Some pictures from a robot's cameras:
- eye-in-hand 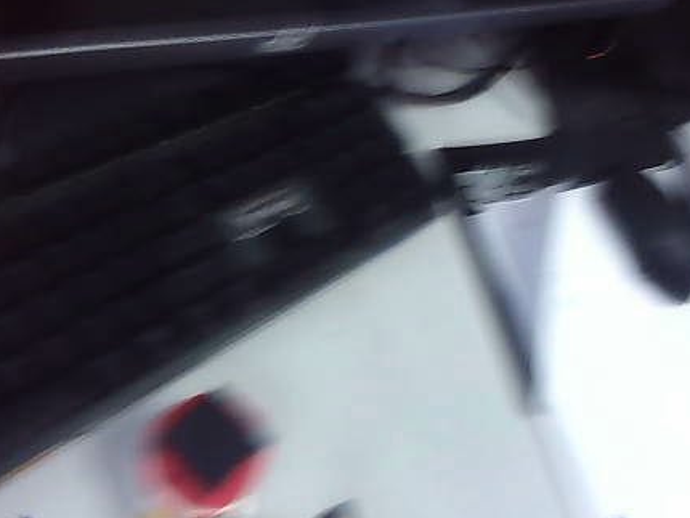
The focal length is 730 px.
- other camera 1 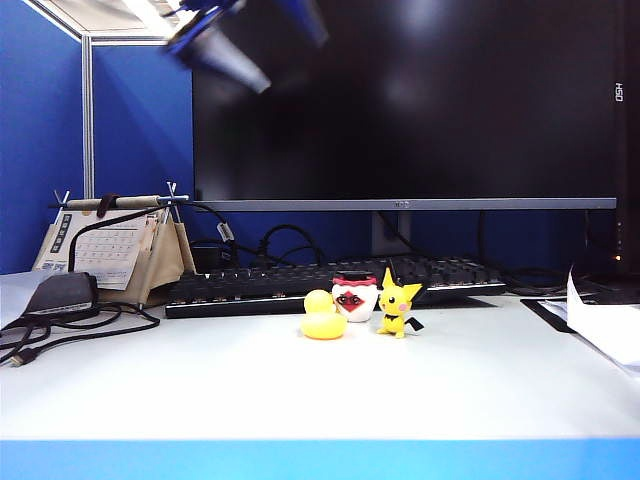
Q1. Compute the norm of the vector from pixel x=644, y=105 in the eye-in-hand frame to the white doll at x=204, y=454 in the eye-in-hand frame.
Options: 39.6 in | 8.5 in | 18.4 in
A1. 18.4 in

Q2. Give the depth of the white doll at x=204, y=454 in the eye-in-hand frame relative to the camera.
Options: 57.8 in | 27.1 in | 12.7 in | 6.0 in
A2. 12.7 in

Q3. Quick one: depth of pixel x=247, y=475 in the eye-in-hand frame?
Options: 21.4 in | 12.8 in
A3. 12.8 in

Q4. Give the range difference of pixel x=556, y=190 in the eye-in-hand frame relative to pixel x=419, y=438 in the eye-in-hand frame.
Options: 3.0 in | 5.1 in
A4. 5.1 in

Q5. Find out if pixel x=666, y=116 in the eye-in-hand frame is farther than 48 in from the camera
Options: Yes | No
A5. No

